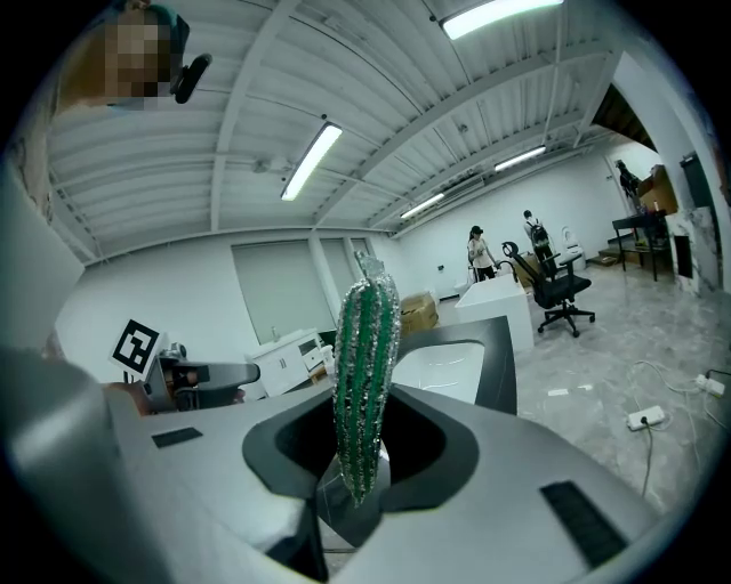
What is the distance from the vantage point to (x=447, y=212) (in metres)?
4.36

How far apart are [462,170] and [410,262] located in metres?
3.18

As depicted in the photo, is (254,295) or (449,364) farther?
(254,295)

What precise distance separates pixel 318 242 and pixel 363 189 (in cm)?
147.2

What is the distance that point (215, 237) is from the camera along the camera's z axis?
7.278ft

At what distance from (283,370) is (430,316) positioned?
2.69 metres

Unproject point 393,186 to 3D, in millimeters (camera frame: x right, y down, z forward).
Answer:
(586, -2383, 3238)

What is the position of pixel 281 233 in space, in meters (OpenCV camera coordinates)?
(-1.684, -1.315, 3.120)

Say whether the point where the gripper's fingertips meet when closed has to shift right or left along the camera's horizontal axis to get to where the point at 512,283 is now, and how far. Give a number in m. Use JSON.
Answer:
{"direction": "right", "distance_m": 1.809}

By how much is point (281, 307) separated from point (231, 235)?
1.56 meters

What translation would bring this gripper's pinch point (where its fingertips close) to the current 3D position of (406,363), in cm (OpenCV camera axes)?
(15.9, 19.1, 51.2)

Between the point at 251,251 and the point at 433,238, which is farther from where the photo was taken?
the point at 433,238

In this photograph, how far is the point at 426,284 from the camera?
5.45 meters

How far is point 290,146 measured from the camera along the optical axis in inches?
60.11

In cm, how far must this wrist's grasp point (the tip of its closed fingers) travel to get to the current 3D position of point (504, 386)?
37.0

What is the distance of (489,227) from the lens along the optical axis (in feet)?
12.32

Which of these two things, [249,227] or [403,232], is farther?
[403,232]

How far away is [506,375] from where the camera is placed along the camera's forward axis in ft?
1.00

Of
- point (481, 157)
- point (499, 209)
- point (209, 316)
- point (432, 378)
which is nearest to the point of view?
point (432, 378)

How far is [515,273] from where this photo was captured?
1737mm

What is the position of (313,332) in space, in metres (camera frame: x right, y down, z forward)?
(-0.829, 0.536, 2.643)

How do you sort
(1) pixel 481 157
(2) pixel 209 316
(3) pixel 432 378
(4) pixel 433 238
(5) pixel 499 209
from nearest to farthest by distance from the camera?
1. (3) pixel 432 378
2. (2) pixel 209 316
3. (1) pixel 481 157
4. (5) pixel 499 209
5. (4) pixel 433 238

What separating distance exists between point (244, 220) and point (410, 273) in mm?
4843

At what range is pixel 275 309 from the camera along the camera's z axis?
2.83m

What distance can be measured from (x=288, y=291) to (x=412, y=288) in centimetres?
399.6

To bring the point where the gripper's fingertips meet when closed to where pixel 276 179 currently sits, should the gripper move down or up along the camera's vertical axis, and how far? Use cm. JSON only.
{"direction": "up", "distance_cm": 174.6}

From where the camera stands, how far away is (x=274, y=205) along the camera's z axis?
8.315 feet
